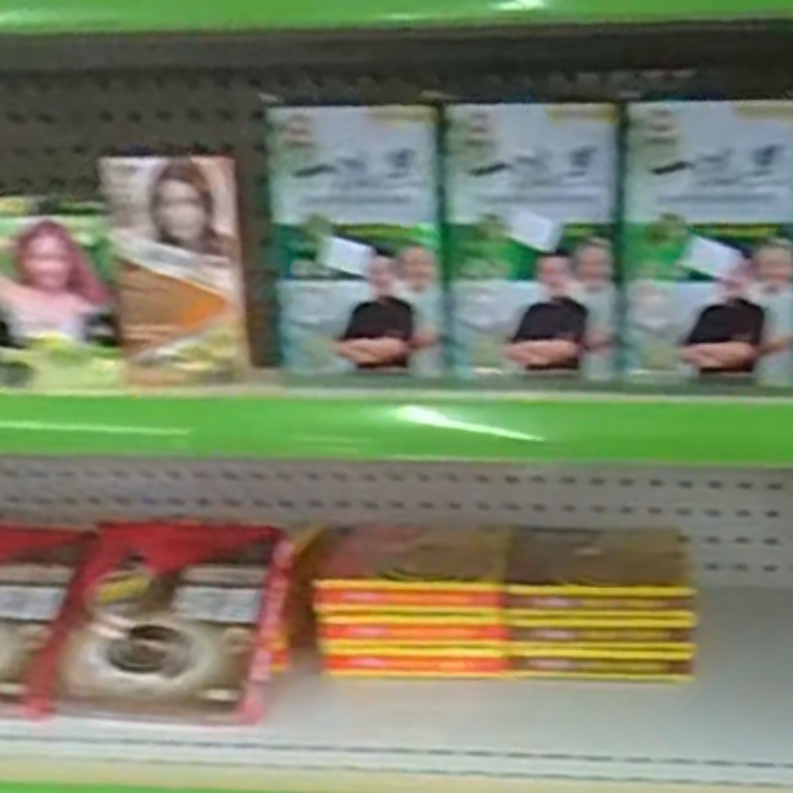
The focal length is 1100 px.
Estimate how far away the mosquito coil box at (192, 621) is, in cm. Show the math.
Opposite edges: (65, 629), (288, 629)
Real size ≈ 16.1 cm
Size in pixels = 288 - 65 = 223 px
Distance from the camera = focal length * real size / size in pixels = 1100 * 16.1 / 223 = 79.4 cm
